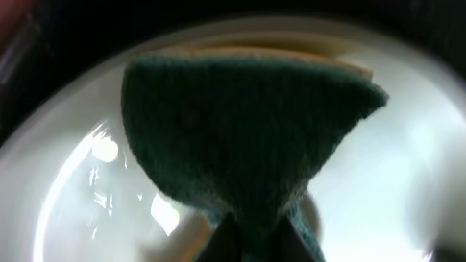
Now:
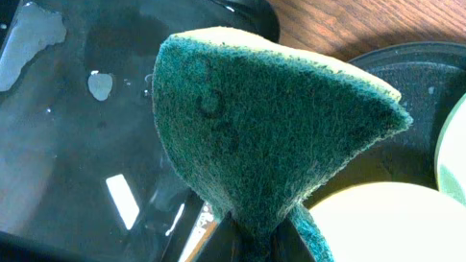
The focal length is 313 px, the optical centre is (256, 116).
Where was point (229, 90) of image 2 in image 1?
moved
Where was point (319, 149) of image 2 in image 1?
moved
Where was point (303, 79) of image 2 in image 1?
moved
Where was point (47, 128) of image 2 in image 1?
out of view
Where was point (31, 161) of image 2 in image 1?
out of view
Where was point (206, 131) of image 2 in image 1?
moved
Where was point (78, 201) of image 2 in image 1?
out of view
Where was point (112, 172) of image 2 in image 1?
out of view
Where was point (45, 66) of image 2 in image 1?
out of view
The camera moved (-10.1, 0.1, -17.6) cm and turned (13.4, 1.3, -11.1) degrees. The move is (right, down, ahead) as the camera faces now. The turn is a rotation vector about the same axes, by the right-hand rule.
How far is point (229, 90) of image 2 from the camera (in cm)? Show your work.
In image 1: it moved, so can't triangulate
Depth by eye ~ 8.0 cm
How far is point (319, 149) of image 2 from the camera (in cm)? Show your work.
In image 1: it moved, so can't triangulate
Depth by eye ~ 8.1 cm
